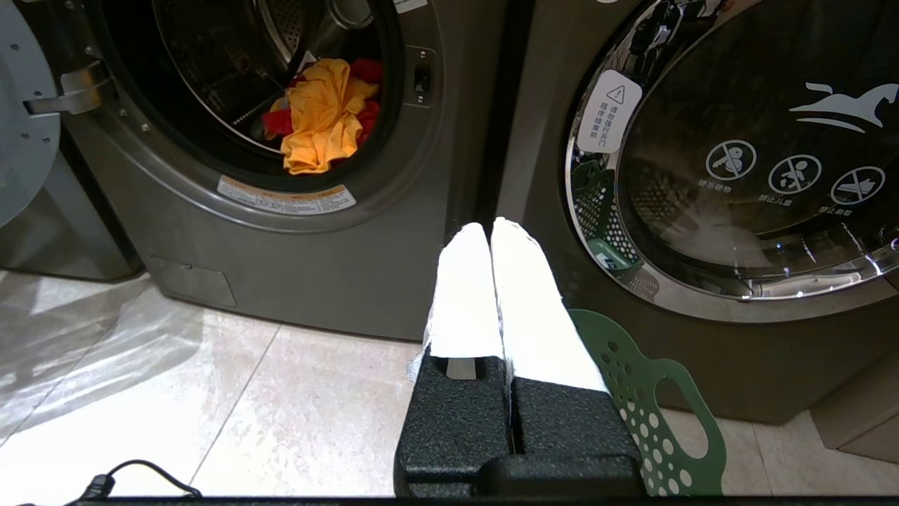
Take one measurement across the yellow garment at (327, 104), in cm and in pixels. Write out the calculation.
Physical span ≈ 20.1 cm
Edges: (304, 173), (342, 60)
Apparent span = √((342 − 304)² + (173 − 60)²) = 119 px
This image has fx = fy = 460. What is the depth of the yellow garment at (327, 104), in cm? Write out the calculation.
Depth = focal length × physical span / apparent span = 460 × 20.1 / 119 = 77.7 cm
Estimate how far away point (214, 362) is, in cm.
91.0
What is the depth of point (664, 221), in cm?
62.7
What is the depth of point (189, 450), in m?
0.786
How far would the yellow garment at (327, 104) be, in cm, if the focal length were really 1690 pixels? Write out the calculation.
Depth = focal length × physical span / apparent span = 1690 × 20.1 / 119 = 285.5 cm
